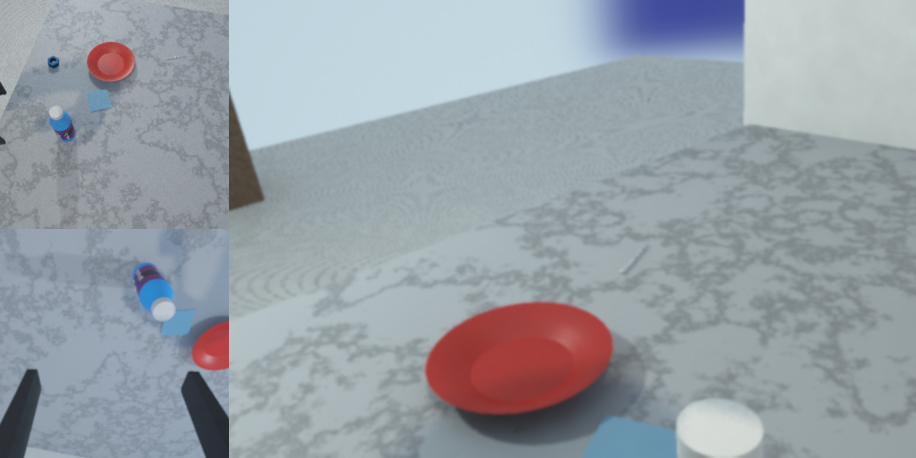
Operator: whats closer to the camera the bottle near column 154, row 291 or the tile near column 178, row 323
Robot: The bottle, I think.
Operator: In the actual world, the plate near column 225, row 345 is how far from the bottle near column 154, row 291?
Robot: I get 30.5 cm.
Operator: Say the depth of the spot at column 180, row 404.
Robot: The depth is 65.4 cm.
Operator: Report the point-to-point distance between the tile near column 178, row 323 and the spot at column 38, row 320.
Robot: My estimate is 30.6 cm.
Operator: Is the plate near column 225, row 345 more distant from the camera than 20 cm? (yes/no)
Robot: Yes
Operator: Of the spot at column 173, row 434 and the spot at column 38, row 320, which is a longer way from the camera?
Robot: That's the spot at column 173, row 434.
